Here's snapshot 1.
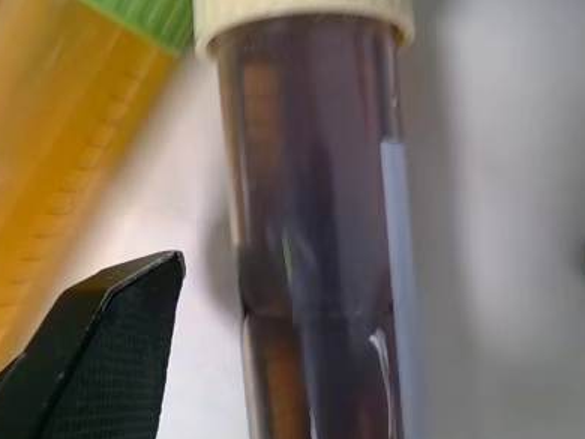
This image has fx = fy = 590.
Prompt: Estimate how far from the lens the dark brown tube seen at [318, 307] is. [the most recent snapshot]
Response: 8.8 centimeters

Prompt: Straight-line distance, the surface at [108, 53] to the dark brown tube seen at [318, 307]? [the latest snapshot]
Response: 5.3 centimeters

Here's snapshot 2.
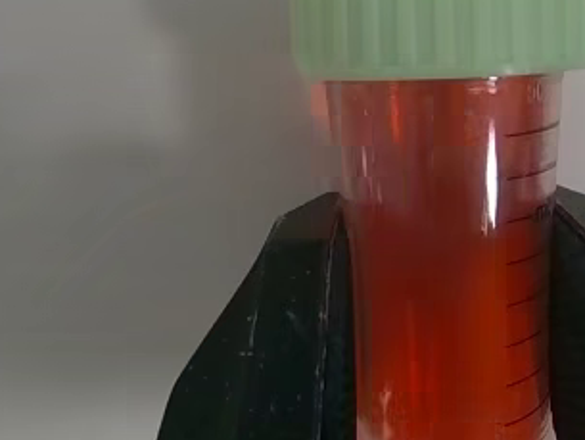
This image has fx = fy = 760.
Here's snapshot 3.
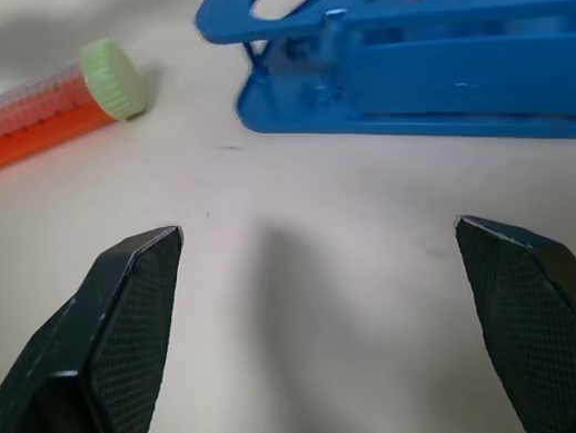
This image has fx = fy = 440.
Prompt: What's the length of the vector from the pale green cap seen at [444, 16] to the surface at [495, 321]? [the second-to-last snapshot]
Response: 3.4 centimeters

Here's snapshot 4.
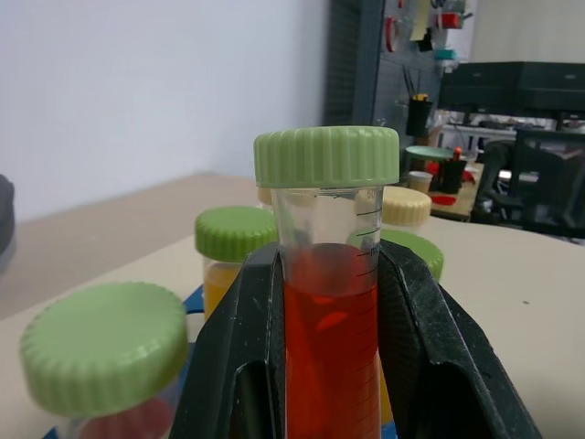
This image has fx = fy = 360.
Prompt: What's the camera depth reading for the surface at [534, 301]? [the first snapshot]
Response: 10.5 centimeters

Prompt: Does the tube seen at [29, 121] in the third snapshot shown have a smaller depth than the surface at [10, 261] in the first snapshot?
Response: No

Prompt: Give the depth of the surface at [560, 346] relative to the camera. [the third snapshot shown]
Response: 6.6 centimeters

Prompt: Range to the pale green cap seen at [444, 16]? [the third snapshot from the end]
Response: 7.2 centimeters

